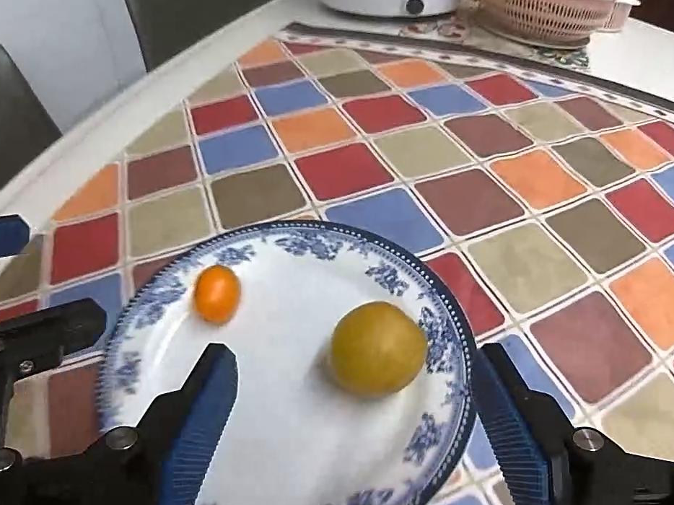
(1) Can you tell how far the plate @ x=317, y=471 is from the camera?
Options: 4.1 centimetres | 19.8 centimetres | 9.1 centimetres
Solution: 19.8 centimetres
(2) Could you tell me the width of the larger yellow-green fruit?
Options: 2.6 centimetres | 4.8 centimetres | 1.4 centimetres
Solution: 4.8 centimetres
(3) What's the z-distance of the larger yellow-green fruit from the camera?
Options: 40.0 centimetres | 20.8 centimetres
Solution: 20.8 centimetres
